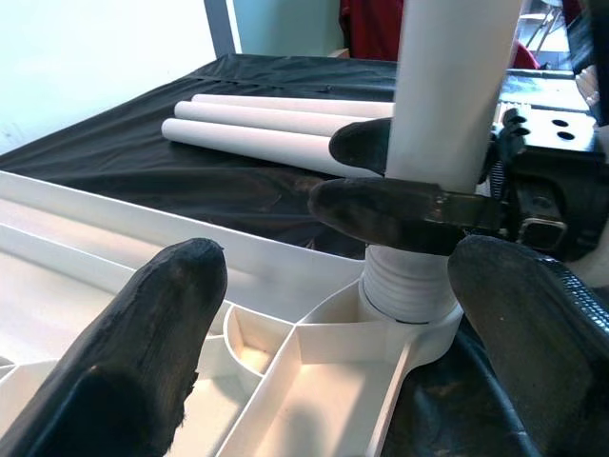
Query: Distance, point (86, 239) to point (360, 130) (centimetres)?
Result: 24.4 centimetres
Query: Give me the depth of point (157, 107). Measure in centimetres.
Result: 60.2 centimetres
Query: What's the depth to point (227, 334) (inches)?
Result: 7.3 inches
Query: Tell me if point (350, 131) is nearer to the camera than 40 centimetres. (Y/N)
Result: Y
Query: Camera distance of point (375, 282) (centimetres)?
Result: 18.1 centimetres
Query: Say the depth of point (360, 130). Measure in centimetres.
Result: 18.8 centimetres
